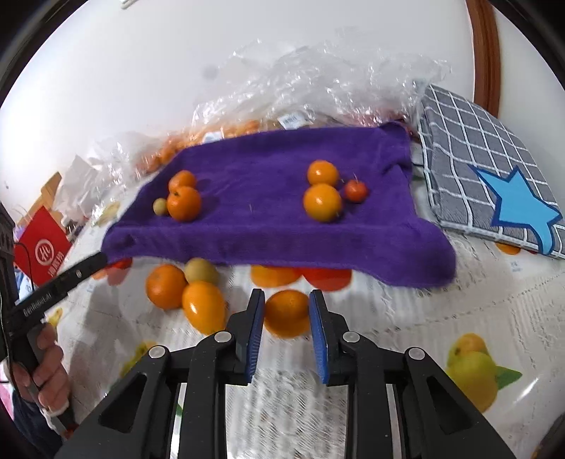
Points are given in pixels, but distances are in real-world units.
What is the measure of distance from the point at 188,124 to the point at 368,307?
48.6 centimetres

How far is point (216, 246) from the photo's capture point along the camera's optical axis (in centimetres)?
17.8

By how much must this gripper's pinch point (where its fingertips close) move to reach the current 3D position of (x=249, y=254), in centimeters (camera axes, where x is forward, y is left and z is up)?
(4.8, 3.1, 2.5)

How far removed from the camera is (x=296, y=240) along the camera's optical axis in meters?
0.158

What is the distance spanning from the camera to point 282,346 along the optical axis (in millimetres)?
135

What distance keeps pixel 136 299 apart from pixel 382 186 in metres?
0.277

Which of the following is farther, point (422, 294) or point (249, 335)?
point (422, 294)

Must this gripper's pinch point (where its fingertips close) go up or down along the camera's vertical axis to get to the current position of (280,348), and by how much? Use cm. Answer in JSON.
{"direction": "down", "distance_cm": 3.7}

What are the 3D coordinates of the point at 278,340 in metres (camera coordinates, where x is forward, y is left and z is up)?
(0.139, 0.006, -0.069)

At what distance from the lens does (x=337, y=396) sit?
0.105 m

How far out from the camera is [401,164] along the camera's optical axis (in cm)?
18.8

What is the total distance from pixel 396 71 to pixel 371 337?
1.100 ft

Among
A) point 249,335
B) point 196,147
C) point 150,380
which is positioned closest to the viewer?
point 150,380

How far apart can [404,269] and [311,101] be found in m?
0.320

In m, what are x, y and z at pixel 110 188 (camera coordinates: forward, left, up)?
(0.330, 0.364, 0.106)

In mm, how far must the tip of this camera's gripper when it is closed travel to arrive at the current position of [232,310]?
57

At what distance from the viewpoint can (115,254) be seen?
0.728 ft

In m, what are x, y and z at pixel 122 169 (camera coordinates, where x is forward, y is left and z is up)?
(0.336, 0.337, 0.145)

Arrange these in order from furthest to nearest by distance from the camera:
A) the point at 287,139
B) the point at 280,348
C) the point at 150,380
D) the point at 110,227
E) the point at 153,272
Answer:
the point at 287,139 → the point at 110,227 → the point at 153,272 → the point at 280,348 → the point at 150,380

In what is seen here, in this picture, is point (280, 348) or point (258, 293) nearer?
point (258, 293)

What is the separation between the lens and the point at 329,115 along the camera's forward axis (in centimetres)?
30.9

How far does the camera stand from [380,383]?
0.052m

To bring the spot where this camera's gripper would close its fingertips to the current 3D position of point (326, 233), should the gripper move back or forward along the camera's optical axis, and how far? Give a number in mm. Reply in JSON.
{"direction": "forward", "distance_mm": 20}

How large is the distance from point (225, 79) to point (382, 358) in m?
0.486

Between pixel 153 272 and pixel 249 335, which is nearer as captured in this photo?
pixel 249 335

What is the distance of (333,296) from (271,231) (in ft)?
0.217

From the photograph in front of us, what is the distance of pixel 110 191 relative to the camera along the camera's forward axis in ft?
1.085
